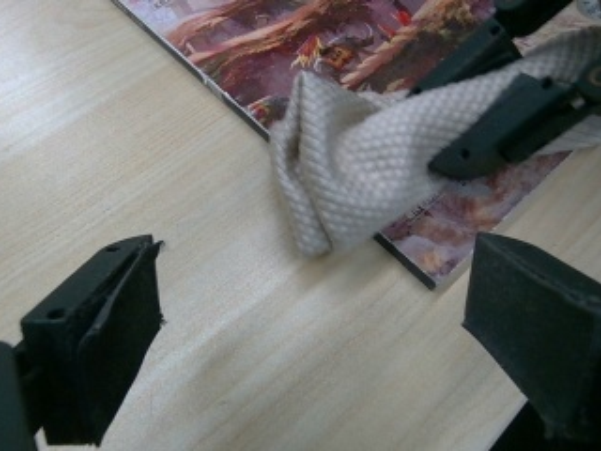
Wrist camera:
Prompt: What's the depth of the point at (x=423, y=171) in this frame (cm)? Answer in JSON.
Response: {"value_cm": 13}

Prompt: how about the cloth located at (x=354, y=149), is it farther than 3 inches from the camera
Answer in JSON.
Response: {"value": true}

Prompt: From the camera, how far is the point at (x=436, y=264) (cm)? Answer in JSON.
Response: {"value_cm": 13}

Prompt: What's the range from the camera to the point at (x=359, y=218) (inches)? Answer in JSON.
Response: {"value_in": 5}

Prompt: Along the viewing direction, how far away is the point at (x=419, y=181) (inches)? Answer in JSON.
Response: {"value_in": 5}

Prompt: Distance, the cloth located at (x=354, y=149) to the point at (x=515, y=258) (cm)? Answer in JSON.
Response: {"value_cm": 6}

